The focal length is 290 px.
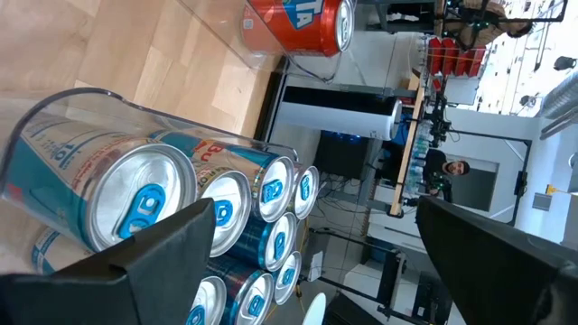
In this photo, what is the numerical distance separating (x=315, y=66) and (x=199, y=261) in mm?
329

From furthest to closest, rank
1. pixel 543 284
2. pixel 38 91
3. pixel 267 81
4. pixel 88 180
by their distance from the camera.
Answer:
1. pixel 267 81
2. pixel 38 91
3. pixel 88 180
4. pixel 543 284

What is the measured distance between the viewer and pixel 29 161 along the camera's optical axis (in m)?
0.125

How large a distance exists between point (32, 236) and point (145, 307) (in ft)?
0.693

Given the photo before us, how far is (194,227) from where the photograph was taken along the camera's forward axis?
85mm

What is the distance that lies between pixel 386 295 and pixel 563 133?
2.844 meters

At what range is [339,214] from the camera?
3.510 m

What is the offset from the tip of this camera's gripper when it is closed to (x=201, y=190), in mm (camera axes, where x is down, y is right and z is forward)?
(-3, -55, 45)

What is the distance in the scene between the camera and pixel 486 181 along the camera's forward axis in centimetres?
349.3

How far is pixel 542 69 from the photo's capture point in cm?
378.7

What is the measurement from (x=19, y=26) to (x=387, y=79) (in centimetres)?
424.0

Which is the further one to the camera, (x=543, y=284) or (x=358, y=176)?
(x=358, y=176)

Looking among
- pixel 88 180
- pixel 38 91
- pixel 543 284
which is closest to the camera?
pixel 543 284

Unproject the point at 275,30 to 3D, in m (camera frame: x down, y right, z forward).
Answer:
(-0.145, -0.014, 0.324)

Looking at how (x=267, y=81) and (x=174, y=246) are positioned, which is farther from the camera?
(x=267, y=81)

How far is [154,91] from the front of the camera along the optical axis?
273 millimetres

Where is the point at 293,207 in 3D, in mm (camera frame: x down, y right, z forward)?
(41, 5, 260)

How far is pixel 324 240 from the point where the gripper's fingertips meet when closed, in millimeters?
3324

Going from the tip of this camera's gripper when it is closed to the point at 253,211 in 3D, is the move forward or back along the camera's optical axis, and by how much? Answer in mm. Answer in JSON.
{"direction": "forward", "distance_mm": 100}

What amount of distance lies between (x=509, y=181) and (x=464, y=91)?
190.9 centimetres

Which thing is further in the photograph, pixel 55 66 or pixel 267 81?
pixel 267 81

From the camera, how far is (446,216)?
88 mm

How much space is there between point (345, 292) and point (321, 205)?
1.299m

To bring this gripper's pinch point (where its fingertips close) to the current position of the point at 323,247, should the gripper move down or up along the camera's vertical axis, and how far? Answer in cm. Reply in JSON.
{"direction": "down", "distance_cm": 95.2}

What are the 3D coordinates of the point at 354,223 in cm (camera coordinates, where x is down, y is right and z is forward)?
(78.2, 84.5, 369.5)

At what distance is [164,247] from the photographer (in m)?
0.070

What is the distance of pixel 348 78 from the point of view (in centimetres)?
315.9
